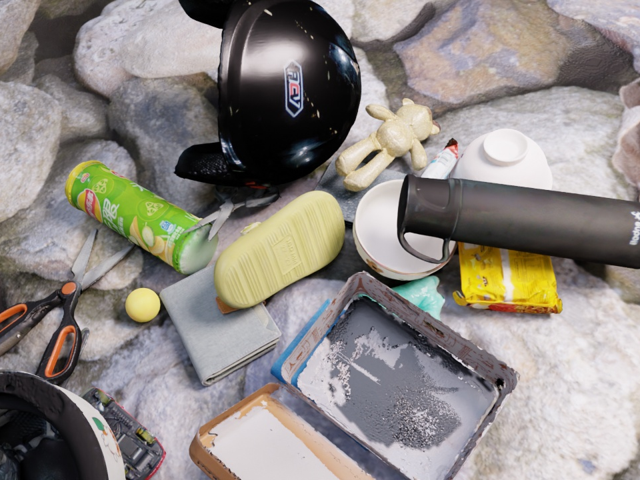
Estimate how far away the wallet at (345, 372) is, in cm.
63.6
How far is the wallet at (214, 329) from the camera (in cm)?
70.0
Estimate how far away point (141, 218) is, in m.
0.743
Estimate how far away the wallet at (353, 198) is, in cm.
76.6
